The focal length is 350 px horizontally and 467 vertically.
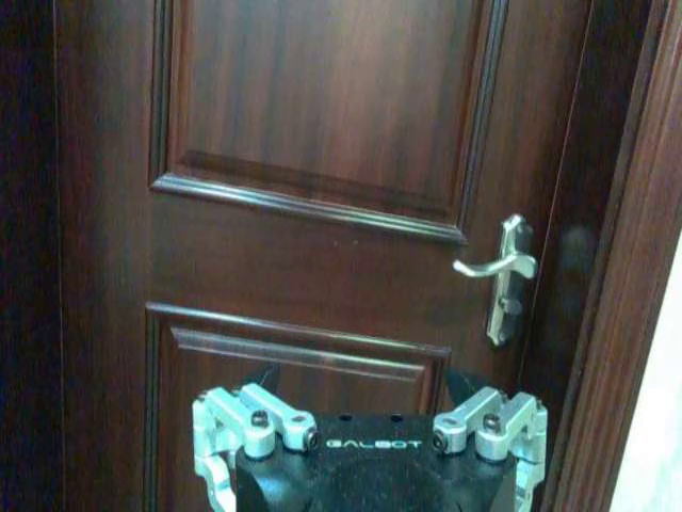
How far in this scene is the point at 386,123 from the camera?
1.610ft

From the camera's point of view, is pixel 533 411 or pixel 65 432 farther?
pixel 65 432

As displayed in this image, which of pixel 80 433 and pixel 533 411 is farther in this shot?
pixel 80 433

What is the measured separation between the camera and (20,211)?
1.414ft

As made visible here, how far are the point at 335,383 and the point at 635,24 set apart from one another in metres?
0.531

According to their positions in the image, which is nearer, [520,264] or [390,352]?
[520,264]

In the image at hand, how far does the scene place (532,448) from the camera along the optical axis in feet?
0.516

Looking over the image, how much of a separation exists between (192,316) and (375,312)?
27.6cm

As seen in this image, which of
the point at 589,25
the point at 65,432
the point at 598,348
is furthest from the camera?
the point at 65,432

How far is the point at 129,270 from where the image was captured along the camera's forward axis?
1.661ft

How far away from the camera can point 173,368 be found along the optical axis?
53.6 centimetres

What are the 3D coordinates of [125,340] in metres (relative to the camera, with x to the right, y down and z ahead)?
(-0.333, 0.090, 0.524)

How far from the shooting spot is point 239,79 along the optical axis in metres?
0.471

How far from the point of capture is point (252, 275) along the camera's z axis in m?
0.517

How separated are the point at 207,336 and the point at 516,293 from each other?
47.1 centimetres

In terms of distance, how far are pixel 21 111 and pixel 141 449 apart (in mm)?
391

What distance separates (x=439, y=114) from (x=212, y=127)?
1.037 feet

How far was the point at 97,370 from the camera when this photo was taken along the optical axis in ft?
1.736

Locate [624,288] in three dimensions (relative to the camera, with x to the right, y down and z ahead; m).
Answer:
(0.338, 0.025, 0.422)

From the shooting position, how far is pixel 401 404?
56.6cm

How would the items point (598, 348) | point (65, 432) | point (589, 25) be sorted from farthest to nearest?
point (65, 432) > point (589, 25) > point (598, 348)

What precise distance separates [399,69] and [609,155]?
0.279 m

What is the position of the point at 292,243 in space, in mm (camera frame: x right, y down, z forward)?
(-78, -19, 511)
